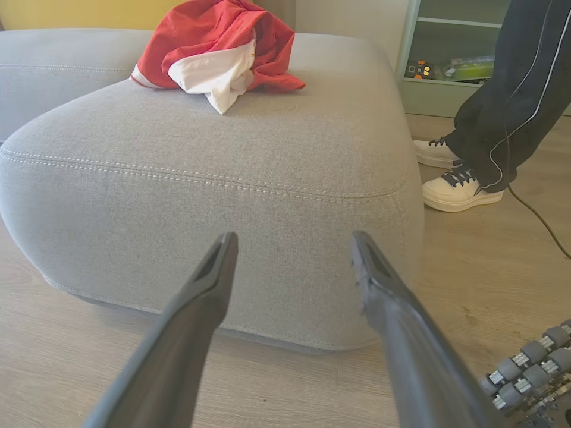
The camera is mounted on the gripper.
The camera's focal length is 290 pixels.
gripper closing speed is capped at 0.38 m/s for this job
<question>Estimate how far from the lens pixel (x=288, y=159) is.</question>
<answer>30.2 cm</answer>
<question>Determine whether pixel (x=386, y=22) is located at a distance greater than 170 cm from the camera.</question>
<answer>no</answer>
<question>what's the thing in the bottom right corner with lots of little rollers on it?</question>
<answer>it looks like a wheel with small grey rollers, probably part of a robot base.</answer>
<question>Pixel (x=247, y=260) or pixel (x=476, y=44): which one is farther away from the camera?</question>
<answer>pixel (x=476, y=44)</answer>
<question>What is the depth value of the grey seat seen at (x=221, y=148)?</question>
<answer>31.6 cm</answer>
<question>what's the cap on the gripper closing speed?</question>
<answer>0.38 m/s</answer>
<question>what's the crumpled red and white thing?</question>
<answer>it's a piece of cloth, maybe a garment or a flag.</answer>
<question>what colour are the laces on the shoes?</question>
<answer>the laces are black.</answer>
